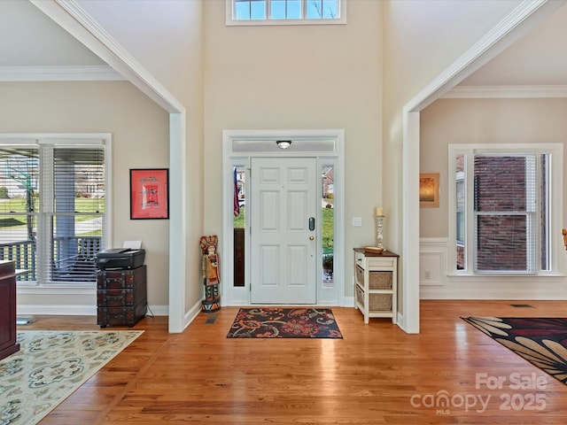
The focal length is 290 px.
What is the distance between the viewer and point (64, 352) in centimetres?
281

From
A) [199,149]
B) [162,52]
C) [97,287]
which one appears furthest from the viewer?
[199,149]

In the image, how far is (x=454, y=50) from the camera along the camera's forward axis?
2449 millimetres

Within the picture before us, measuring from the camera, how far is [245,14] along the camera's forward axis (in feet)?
13.9

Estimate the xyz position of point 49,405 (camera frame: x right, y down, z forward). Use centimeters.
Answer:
(-166, 136, 207)

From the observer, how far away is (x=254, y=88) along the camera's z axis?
418 cm

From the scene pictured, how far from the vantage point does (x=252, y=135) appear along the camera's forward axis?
13.6 ft

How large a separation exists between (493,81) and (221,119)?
394cm

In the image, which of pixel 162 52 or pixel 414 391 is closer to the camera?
pixel 414 391

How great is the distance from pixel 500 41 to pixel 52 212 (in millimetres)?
5032

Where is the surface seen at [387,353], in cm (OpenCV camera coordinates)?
(100, 135, 280)

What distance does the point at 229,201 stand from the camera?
13.9 ft

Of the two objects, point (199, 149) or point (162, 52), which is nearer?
point (162, 52)

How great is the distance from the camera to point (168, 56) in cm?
300

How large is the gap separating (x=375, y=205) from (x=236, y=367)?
2.76 meters

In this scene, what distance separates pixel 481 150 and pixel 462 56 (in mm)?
2692

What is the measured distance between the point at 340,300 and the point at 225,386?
7.49 feet

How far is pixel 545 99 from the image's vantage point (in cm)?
441

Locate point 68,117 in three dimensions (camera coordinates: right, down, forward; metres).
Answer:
(-2.83, -1.25, 3.85)

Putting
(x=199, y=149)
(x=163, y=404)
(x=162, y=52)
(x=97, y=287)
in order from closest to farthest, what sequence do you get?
(x=163, y=404) < (x=162, y=52) < (x=97, y=287) < (x=199, y=149)

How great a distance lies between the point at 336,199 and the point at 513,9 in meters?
2.72

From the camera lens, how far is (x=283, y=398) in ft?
7.01
